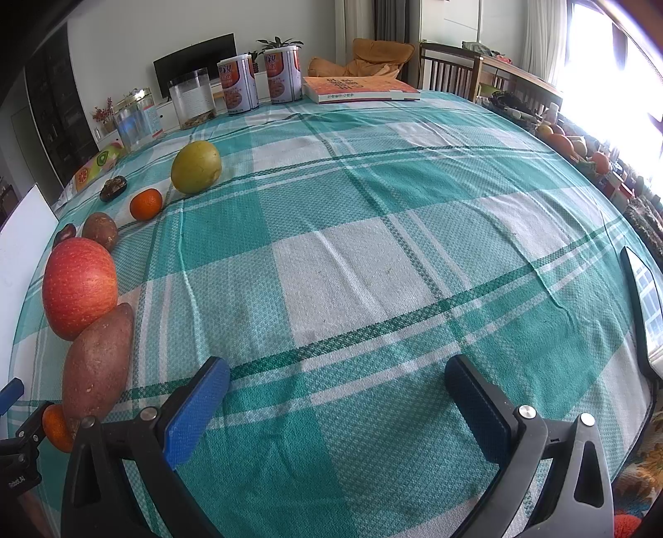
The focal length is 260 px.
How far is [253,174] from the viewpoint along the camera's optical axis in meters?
0.215

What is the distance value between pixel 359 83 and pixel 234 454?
1.861ft

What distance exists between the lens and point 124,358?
0.329 ft

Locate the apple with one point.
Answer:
(79,286)

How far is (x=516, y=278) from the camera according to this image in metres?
0.137

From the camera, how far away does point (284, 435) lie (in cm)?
9.3

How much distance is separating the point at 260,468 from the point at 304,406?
35mm

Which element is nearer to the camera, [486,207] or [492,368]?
[492,368]

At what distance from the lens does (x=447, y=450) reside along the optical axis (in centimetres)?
8.5

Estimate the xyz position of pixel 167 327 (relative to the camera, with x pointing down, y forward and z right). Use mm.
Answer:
(25, 124, -98)

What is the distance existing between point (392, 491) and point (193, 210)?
0.236m

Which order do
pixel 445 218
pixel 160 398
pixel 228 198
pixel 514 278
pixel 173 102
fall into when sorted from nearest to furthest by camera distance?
pixel 160 398 < pixel 514 278 < pixel 445 218 < pixel 228 198 < pixel 173 102

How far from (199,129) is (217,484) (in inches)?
19.36

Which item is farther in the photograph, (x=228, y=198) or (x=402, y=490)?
(x=228, y=198)

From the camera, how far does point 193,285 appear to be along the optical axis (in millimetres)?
141

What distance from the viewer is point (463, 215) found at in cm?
17.3

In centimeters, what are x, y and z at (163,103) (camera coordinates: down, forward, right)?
(-187.9, 166.7, -178.6)

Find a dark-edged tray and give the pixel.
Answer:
[642,306]

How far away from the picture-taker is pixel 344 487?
3.14 inches
